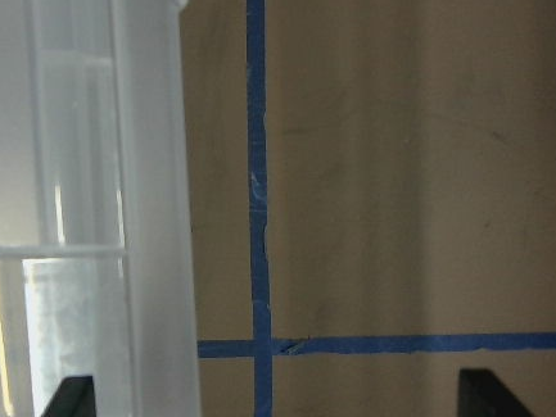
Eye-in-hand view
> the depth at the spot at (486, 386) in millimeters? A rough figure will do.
140 millimeters
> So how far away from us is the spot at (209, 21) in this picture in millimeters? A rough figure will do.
306 millimeters
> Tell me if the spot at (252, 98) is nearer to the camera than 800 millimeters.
Yes
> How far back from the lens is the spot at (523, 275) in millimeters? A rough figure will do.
342 millimeters
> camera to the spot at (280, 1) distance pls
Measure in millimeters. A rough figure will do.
307 millimeters
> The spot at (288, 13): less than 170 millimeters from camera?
No
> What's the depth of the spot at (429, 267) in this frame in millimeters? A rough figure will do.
337 millimeters
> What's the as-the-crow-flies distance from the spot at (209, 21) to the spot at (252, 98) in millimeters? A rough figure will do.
46 millimeters
